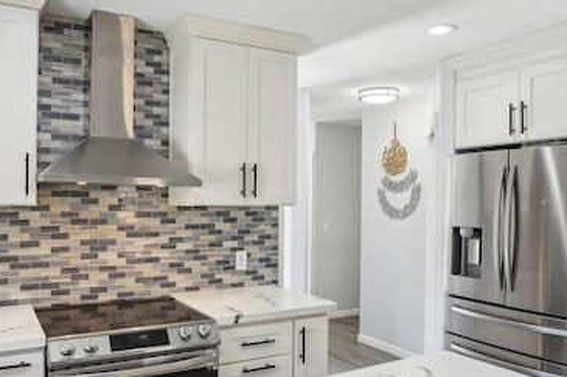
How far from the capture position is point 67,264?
2.53 m

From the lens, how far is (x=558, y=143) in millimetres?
2825

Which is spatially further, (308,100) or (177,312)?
(308,100)

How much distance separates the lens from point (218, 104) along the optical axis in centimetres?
273

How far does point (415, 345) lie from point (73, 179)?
3.56 m

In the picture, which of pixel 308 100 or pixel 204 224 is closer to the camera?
pixel 204 224

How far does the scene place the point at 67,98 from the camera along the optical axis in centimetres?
256

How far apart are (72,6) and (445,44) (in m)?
2.13

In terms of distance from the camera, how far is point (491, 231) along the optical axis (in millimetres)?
2977

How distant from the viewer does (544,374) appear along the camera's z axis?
271cm

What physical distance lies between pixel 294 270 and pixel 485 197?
179cm

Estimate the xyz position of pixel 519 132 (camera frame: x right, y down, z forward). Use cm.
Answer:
(134, -32, 298)

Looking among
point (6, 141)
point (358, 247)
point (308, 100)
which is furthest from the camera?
point (358, 247)

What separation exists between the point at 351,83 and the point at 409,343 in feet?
7.95

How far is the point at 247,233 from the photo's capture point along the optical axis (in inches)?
125

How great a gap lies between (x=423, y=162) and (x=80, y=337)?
341 centimetres

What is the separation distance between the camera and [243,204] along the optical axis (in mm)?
2806

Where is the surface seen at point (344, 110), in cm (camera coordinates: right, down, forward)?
(62, -80, 531)

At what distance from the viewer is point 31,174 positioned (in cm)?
221

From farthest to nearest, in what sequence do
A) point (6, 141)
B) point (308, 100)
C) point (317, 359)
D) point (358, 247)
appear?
point (358, 247), point (308, 100), point (317, 359), point (6, 141)

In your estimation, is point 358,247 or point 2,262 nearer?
point 2,262

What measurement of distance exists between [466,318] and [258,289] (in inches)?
50.0

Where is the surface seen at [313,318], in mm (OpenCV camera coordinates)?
(150, 691, 2633)
